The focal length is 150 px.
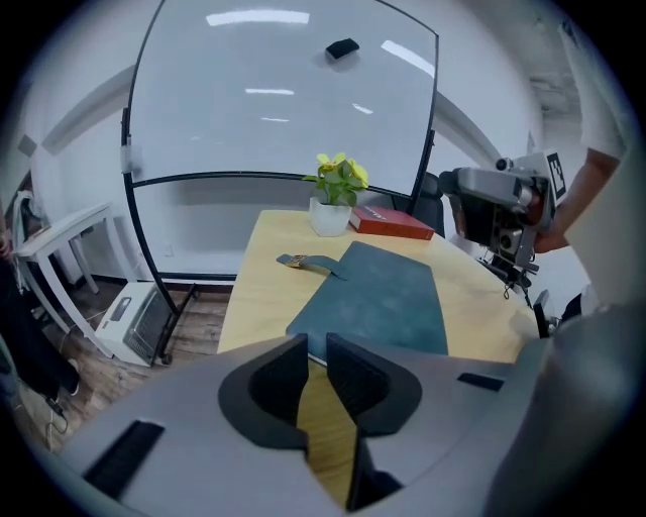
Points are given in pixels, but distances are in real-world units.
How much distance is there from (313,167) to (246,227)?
57.9 centimetres

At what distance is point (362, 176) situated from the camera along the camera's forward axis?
26.5 centimetres

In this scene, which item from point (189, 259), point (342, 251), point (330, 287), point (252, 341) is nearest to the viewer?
point (252, 341)

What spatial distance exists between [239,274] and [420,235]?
1.489 feet

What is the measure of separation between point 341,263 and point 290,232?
14.4 centimetres

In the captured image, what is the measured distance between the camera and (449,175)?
125 millimetres

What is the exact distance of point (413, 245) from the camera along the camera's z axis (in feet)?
1.151

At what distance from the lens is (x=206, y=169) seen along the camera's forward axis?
405 mm

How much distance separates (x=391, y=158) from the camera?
1.663ft

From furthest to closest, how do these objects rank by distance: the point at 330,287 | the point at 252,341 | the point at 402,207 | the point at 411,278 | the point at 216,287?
the point at 216,287, the point at 402,207, the point at 411,278, the point at 330,287, the point at 252,341

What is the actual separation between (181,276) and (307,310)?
82.4cm

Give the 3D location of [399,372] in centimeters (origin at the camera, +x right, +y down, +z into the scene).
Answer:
(3.7, 5.4, 5.8)

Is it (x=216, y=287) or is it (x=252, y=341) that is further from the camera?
(x=216, y=287)

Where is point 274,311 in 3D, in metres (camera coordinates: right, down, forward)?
(-0.048, 0.053, 0.145)

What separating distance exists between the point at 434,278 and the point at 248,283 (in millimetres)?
298

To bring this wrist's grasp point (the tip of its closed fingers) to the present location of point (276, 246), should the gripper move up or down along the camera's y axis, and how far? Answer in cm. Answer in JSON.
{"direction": "up", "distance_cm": 7.4}

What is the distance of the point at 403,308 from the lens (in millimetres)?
159

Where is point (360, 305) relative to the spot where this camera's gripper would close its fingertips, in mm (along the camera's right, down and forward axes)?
(34, -3, 48)

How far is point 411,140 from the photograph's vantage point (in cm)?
47.5

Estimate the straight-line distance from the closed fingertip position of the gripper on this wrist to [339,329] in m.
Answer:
0.031

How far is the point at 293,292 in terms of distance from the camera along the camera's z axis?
6.75 inches

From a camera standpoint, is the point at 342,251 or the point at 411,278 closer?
the point at 411,278

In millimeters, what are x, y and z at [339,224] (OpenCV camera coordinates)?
(36, -69, 301)

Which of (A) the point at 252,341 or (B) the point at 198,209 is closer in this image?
(A) the point at 252,341

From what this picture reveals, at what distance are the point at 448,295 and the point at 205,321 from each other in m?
1.227

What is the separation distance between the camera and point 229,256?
93.3cm

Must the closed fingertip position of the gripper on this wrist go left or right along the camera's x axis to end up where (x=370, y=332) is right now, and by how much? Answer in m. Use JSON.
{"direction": "right", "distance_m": 0.040}
